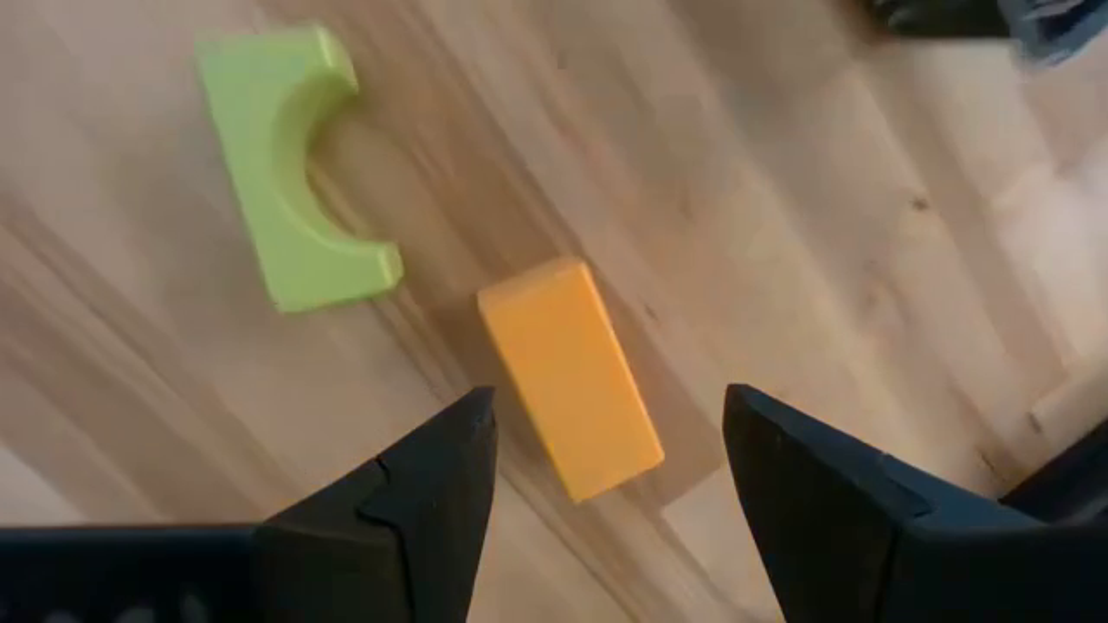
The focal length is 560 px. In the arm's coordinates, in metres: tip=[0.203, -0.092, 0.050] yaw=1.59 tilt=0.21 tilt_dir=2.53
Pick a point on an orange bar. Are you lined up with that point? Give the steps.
Orange bar: at (568, 376)
Spot straight below the gripper: (591, 363)
Gap right in the image ≈ -0.005 m
Gap up in the image ≈ -0.004 m
Image right, in the arm's axes = (cos(yaw), sin(yaw)) = (cos(1.59), sin(1.59)) = (-0.019, 1.000)
Image up, in the arm's axes = (-sin(yaw), cos(yaw)) = (-1.000, -0.019)
Move = gap right × image right + gap up × image up = -0.005 × (-0.019, 1.000) + (-0.004) × (-1.000, -0.019) = (0.004, -0.005) m
New position = tip + move = (0.203, -0.092) + (0.004, -0.005) = (0.207, -0.097) m
Length of the move = √(0.004² + (-0.005)²) = 0.006 m
Lined up (within 0.02 m)? 0.006 < 0.02, so yes
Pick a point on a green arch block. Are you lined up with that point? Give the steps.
Green arch block: at (296, 170)
Spot straight below the gripper: (591, 363)
Gap right in the image ≈ -0.069 m
Gap up in the image ≈ 0.046 m
Image right, in the arm's axes = (cos(yaw), sin(yaw)) = (cos(1.59), sin(1.59)) = (-0.019, 1.000)
Image up, in the arm's axes = (-sin(yaw), cos(yaw)) = (-1.000, -0.019)
Move = gap right × image right + gap up × image up = -0.069 × (-0.019, 1.000) + 0.046 × (-1.000, -0.019) = (-0.045, -0.070) m
New position = tip + move = (0.203, -0.092) + (-0.045, -0.070) = (0.158, -0.162) m
Length of the move = √((-0.045)² + (-0.070)²) = 0.083 m
Lined up (within 0.02 m)? 0.083 ≥ 0.02, so no
